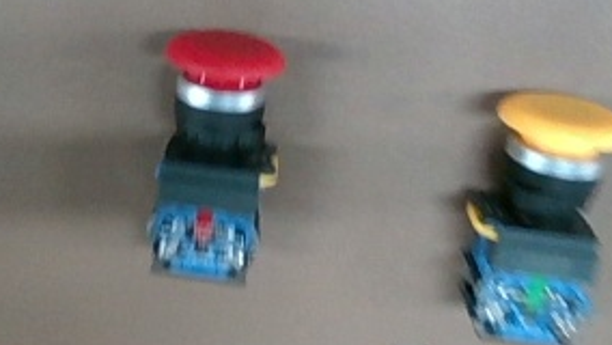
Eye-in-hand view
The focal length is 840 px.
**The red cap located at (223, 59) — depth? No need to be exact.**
Roughly 26 cm

